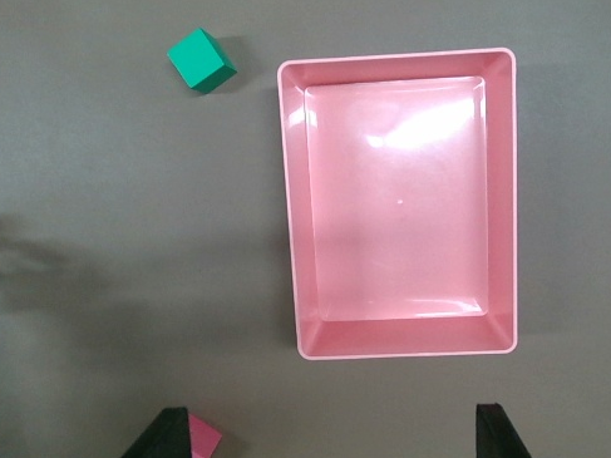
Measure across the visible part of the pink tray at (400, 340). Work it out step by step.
True size ≈ 32.7 cm
Edge pixels: (396, 55), (409, 355)
Apparent size = √((409 - 396)² + (355 - 55)²) = 300 px
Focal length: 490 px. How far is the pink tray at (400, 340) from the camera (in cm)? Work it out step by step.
Distance = focal length · true size / apparent size = 490 · 32.7 / 300 = 53.4 cm
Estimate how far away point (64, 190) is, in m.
0.626
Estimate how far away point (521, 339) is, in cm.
62.9
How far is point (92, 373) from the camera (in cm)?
66.7
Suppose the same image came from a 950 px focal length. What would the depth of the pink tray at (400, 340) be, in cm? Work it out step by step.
Distance = focal length · true size / apparent size = 950 · 32.7 / 300 = 103.6 cm
